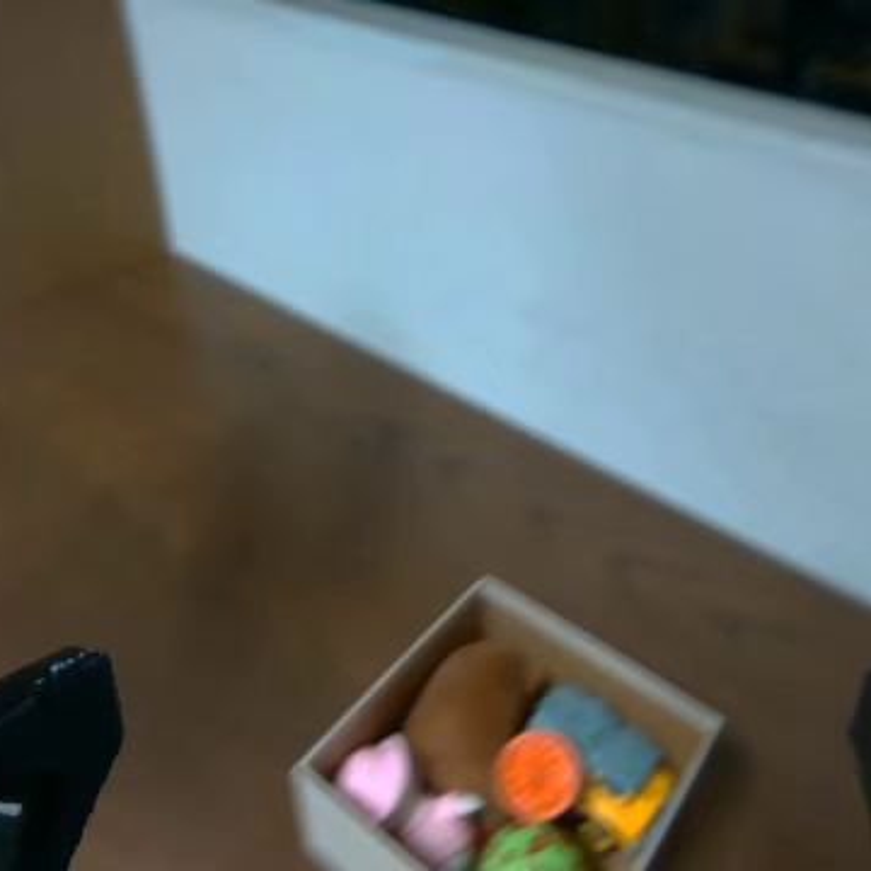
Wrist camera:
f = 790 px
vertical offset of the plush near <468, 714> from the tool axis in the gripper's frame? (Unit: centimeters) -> down 30.3
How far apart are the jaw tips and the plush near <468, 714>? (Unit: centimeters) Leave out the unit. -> 43.4
